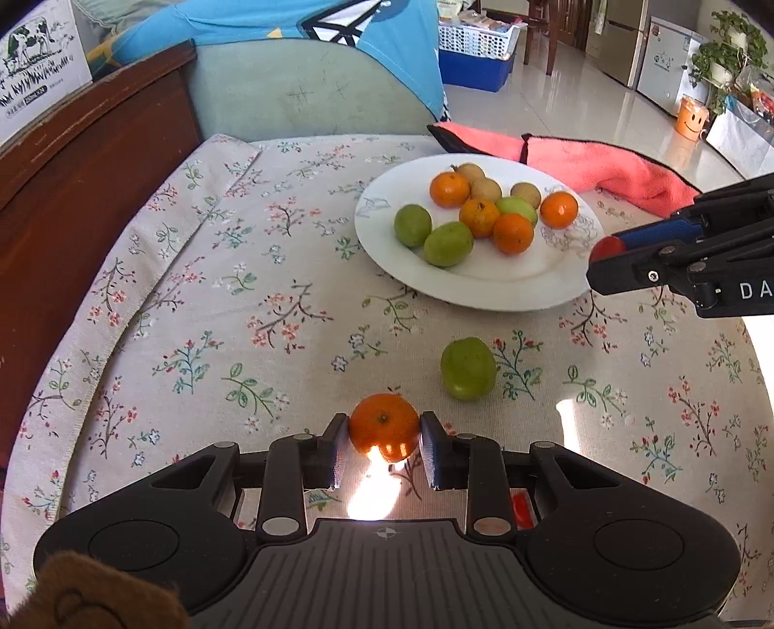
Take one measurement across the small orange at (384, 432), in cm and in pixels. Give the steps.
Physical size: about 2.8 cm
Endpoints: (384, 393), (384, 459)
Size in pixels = 459 - 393 = 66 px
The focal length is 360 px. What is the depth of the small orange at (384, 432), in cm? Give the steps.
Distance = focal length * physical size / size in pixels = 360 * 2.8 / 66 = 15.3 cm
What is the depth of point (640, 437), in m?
0.172
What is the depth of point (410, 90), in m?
0.358
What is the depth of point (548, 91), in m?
1.526
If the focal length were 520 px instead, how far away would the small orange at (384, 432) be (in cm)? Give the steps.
Distance = focal length * physical size / size in pixels = 520 * 2.8 / 66 = 22.1 cm
